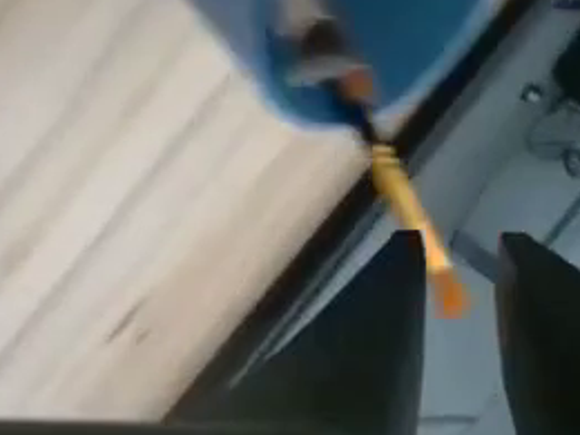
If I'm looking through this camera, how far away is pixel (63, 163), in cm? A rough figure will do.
28 centimeters
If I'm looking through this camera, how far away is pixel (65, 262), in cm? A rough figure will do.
31 centimeters
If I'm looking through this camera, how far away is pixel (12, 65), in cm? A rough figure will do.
24 centimeters
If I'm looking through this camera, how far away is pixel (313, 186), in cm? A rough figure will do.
39 centimeters
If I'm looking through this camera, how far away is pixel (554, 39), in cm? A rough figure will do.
229 centimeters
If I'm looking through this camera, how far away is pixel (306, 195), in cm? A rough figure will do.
39 centimeters
